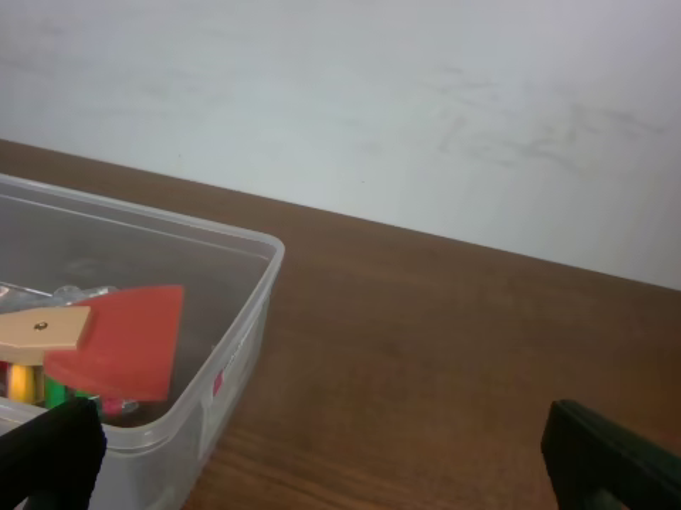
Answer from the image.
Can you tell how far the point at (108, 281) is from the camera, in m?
0.360

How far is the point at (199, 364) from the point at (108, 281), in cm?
10.2

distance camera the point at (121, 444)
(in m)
0.170

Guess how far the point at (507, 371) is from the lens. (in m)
0.394

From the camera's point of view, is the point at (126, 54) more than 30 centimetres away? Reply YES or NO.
YES

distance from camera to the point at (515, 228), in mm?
608

